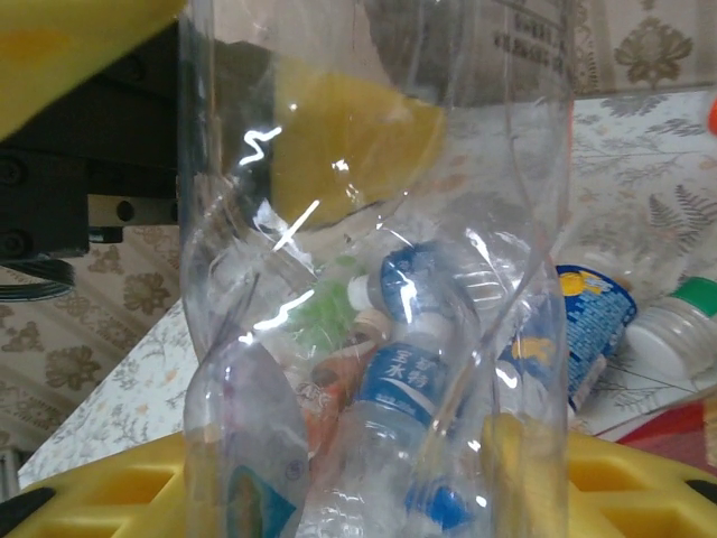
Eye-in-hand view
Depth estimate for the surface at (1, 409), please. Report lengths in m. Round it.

0.57 metres

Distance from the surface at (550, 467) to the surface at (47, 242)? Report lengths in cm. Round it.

11 centimetres

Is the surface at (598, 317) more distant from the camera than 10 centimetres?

Yes

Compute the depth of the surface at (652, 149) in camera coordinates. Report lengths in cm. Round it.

38 centimetres

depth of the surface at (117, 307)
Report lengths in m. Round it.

0.64 metres

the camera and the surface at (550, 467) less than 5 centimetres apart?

No

